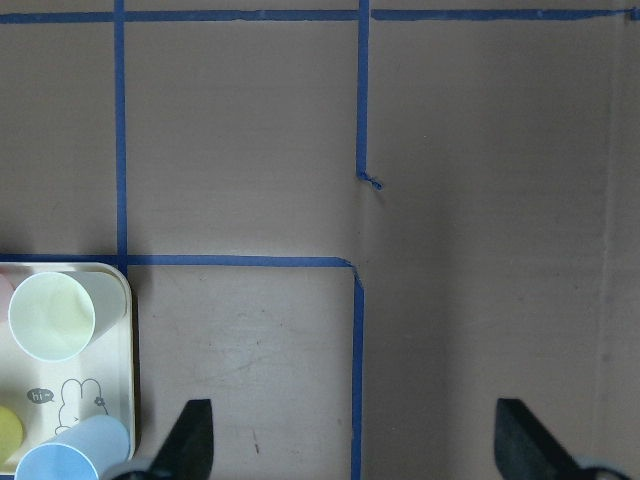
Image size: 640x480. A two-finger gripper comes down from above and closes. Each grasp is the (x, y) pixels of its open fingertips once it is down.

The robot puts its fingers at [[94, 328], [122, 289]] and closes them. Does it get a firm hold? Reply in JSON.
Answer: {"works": false, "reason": "finger_hits_object"}

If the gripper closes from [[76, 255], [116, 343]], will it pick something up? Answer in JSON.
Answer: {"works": true}

